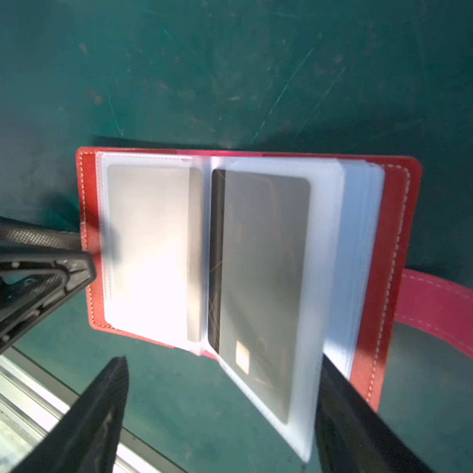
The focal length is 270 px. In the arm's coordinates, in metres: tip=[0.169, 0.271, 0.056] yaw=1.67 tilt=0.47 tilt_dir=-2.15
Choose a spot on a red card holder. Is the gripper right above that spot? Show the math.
Red card holder: pixel (402, 168)
Where the gripper would land: (225, 343)
Error right in the image ≈ 0.058 m
Error up in the image ≈ 0.071 m
Image right, in the arm's axes = (cos(yaw), sin(yaw)) = (cos(1.67), sin(1.67)) = (-0.099, 0.995)
Image up, in the arm's axes = (-sin(yaw), cos(yaw)) = (-0.995, -0.099)
Move = error right · image right + error up · image up = 0.058 · (-0.099, 0.995) + 0.071 · (-0.995, -0.099) = (-0.076, 0.051) m
Target = tip + move = (0.169, 0.271) + (-0.076, 0.051) = (0.093, 0.322) m
Distance to move = √((-0.076)² + 0.051²) = 0.092 m
Lined up (within 0.02 m)? 0.092 ≥ 0.02, so no
